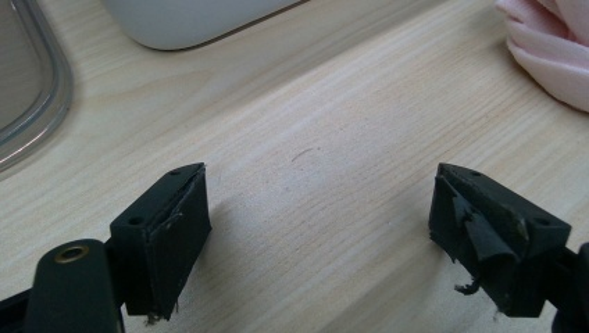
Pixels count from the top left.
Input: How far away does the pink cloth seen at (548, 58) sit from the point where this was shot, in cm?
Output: 12.6 cm
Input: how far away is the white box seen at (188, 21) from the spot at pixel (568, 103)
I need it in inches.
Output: 6.6 in
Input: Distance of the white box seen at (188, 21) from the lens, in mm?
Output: 130 mm
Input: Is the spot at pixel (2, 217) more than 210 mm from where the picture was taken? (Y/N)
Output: N
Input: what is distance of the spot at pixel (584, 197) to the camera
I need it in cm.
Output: 10.8 cm
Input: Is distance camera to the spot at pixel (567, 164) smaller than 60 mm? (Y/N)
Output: N
